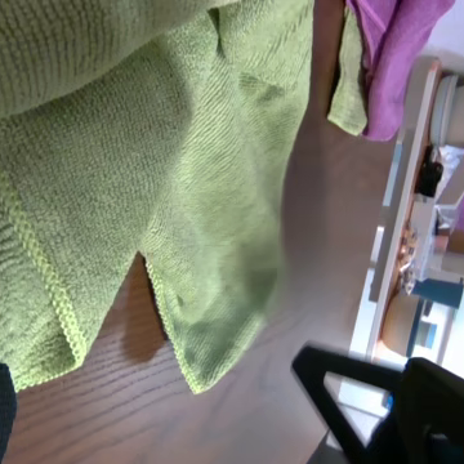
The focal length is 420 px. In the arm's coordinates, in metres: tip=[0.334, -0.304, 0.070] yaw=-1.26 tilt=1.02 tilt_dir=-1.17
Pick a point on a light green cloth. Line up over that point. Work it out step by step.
Light green cloth: at (347, 108)
Going straight down, the gripper lands at: (13, 300)
Offset right in the picture ~ 0.378 m
Offset up in the picture ~ 0.029 m
Picture right, in the arm's axes = (cos(yaw), sin(yaw)) = (cos(-1.26), sin(-1.26)) = (0.306, -0.952)
Picture up, in the arm's axes = (-sin(yaw), cos(yaw)) = (0.952, 0.306)
Move = offset right * picture right + offset up * picture up = 0.378 * (0.306, -0.952) + 0.029 * (0.952, 0.306) = (0.143, -0.351) m
New position = tip + move = (0.334, -0.304) + (0.143, -0.351) = (0.477, -0.655) m
Distance to move = sqrt(0.143**2 + (-0.351)**2) = 0.379 m
Lined up before moving (within 0.02 m)? 0.379 >= 0.02, so no
